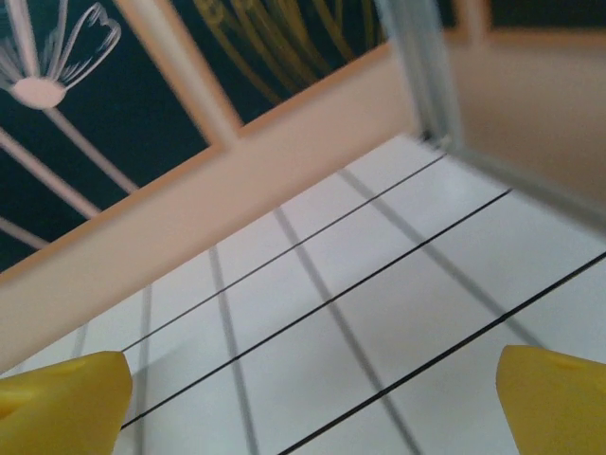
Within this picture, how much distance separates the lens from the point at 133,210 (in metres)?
0.458

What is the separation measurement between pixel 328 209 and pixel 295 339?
176 millimetres

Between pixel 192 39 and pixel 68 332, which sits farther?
pixel 68 332

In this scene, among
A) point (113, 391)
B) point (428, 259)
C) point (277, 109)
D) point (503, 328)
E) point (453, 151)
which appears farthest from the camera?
point (453, 151)

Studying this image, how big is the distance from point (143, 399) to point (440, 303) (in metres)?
0.283

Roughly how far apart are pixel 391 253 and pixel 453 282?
6.7 cm

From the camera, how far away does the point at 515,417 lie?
0.086m

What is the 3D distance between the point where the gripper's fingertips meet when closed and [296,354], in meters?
0.229

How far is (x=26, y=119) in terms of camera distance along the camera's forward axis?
381mm

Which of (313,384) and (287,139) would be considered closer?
(313,384)

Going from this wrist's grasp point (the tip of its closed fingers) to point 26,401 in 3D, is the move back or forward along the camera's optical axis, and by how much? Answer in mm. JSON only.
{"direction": "back", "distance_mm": 25}

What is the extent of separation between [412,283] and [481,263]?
56mm

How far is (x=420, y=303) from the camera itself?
29.5 centimetres

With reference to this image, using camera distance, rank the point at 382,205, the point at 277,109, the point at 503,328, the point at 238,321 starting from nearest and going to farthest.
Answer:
the point at 503,328, the point at 238,321, the point at 382,205, the point at 277,109

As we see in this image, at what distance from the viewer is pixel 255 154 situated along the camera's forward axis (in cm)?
47.1

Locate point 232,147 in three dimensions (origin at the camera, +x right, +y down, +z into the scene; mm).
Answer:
(-86, -103, 458)

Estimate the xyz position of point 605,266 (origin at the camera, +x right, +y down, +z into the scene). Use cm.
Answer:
(20.7, 2.4, 25.3)

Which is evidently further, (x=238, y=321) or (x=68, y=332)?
(x=68, y=332)

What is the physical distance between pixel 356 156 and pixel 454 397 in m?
0.347

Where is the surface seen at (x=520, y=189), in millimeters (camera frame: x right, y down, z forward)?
(217, -42, 371)

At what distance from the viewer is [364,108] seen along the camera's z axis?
0.484 metres

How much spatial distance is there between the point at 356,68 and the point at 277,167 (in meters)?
0.155

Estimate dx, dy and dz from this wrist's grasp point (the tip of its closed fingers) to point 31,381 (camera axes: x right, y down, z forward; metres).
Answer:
(-0.057, -0.004, -0.019)

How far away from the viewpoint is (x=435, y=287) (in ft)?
0.986

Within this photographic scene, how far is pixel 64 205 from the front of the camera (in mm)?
431

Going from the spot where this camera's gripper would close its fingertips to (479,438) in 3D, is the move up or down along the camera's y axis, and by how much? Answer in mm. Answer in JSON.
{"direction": "down", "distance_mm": 84}

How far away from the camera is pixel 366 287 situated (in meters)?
0.332
